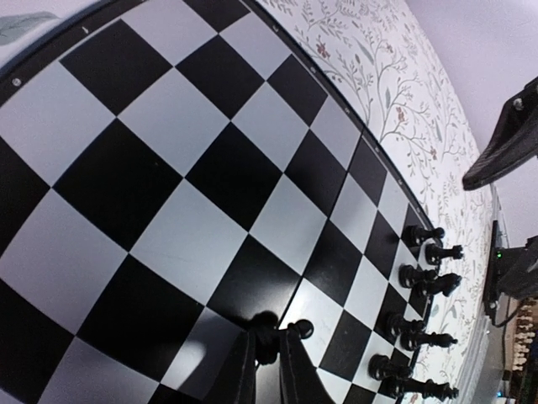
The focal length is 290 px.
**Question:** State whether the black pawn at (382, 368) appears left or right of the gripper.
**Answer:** right

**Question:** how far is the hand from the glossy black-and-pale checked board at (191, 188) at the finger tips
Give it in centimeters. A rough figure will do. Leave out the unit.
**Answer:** 6

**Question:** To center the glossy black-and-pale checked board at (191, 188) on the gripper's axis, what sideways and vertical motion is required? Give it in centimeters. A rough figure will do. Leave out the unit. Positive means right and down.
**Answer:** [-3, -5]

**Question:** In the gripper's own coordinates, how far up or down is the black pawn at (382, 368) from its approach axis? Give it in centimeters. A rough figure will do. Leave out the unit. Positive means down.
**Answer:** 6

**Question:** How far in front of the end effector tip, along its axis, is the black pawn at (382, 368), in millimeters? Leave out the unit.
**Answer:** 17

